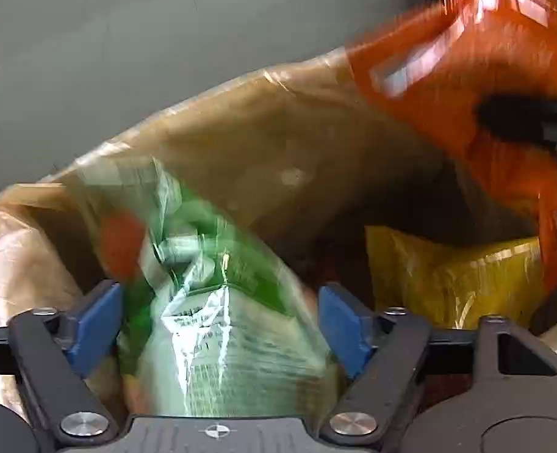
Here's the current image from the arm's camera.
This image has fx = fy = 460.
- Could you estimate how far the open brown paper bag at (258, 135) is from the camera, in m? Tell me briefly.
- The open brown paper bag at (258, 135) is at a depth of 0.227m.
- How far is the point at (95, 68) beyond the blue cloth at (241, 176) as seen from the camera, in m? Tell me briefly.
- The camera can't see the blue cloth from here.
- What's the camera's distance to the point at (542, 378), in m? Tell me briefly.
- The range from the camera to the point at (542, 378) is 0.071m.
